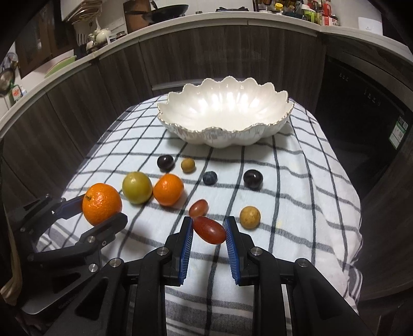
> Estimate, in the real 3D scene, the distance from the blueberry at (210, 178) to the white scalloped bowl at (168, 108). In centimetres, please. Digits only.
20.5
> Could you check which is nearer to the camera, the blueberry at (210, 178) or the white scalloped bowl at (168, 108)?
blueberry
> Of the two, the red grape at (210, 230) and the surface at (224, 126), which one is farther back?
surface at (224, 126)
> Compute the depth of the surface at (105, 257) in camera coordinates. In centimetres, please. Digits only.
17.1
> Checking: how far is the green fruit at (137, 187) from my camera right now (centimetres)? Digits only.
20.7
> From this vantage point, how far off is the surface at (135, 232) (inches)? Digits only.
7.8
